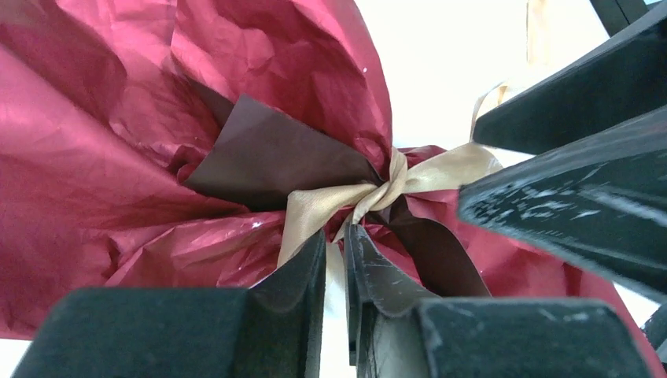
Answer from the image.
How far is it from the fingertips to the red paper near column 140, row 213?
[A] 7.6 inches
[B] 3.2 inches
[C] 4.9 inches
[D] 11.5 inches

[B] 3.2 inches

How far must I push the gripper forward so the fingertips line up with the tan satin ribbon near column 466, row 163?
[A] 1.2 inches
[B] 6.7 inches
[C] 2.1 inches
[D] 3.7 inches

[A] 1.2 inches

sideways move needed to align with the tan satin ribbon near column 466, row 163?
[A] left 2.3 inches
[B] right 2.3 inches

[B] right 2.3 inches

